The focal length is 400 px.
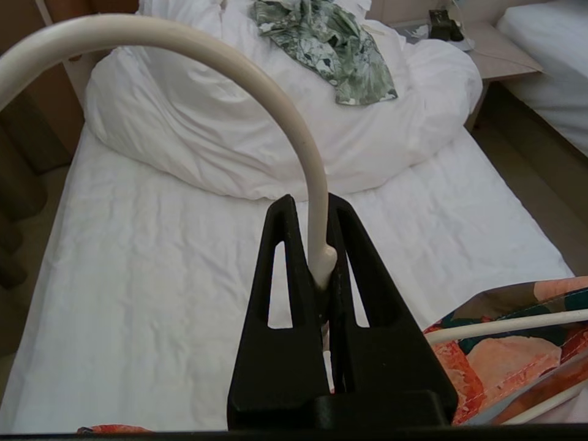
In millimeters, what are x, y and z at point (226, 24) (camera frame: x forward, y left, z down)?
(886, 153, -441)

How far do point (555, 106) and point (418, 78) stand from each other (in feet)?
2.672

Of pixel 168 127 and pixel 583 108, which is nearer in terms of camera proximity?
pixel 168 127

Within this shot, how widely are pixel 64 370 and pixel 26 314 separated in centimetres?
90.9

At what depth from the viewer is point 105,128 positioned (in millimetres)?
1137

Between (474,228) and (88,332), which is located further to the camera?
(474,228)

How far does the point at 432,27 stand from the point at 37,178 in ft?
6.324

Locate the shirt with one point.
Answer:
(500, 362)

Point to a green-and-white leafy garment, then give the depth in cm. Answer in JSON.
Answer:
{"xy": [329, 48], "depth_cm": 89.8}

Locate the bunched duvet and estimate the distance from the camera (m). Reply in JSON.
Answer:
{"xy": [225, 122], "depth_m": 0.953}

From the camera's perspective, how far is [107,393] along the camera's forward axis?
2.326 ft

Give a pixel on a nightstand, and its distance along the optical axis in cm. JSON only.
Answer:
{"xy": [493, 51], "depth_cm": 169.5}

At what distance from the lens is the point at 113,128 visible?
1109 millimetres

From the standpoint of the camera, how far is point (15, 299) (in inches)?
58.12

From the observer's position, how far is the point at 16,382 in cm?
72.6

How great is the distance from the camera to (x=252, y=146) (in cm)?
95.6

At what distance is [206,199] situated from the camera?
3.432ft

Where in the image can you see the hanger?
(176, 37)

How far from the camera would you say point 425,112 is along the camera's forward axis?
1.055 metres

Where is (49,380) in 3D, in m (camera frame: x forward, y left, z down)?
(0.721, 0.469, 0.305)

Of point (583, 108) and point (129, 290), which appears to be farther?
point (583, 108)

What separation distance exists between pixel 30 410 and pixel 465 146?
1218 millimetres
